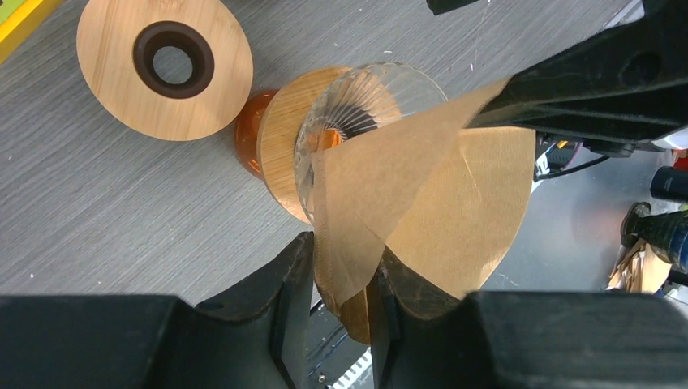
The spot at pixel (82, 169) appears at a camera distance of 278 mm.
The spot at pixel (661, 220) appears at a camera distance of 651 mm.
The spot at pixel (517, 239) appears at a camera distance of 548 mm.
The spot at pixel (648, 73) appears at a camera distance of 86 mm.
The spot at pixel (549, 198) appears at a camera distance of 565 mm.
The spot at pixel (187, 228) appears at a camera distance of 325 mm.
